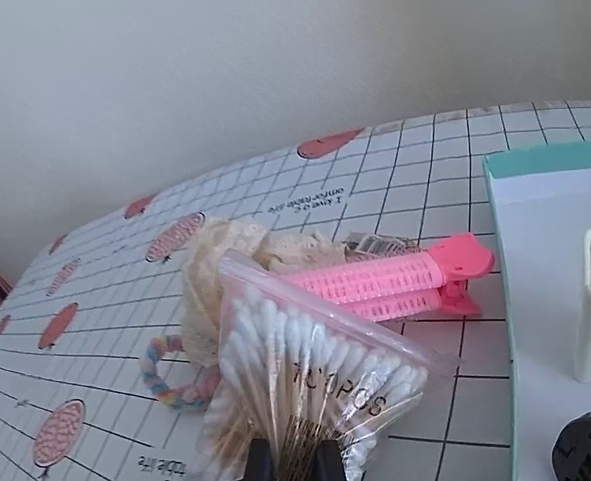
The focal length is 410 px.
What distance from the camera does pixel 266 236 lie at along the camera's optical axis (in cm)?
20.2

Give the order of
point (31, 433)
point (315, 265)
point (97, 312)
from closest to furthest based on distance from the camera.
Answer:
point (315, 265) < point (31, 433) < point (97, 312)

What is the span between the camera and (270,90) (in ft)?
1.459

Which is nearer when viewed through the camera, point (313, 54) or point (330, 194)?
point (330, 194)

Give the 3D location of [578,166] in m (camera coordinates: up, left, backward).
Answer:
(0.051, -0.153, -0.184)

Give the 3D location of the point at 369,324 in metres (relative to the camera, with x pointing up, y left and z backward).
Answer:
(-0.027, -0.024, -0.128)

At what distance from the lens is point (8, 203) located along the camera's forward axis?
0.844m

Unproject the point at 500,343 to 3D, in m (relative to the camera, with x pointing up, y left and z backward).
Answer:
(-0.039, -0.087, -0.152)

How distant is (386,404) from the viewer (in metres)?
0.121

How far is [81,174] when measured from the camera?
2.189ft

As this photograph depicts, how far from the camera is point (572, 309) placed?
5.60 inches

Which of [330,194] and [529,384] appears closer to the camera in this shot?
[529,384]

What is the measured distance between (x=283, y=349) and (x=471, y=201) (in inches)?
6.55

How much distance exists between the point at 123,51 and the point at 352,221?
0.407 metres

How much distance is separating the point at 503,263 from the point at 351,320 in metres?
0.069

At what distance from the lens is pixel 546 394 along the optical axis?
122 mm

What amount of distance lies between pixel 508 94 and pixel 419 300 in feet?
0.983

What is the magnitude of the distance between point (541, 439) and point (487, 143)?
8.60 inches

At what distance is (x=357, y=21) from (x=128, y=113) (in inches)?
13.49

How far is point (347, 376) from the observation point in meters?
0.119

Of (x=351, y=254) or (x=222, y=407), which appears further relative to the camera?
(x=351, y=254)

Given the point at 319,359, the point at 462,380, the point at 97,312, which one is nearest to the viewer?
the point at 319,359

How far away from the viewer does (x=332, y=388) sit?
0.381 feet
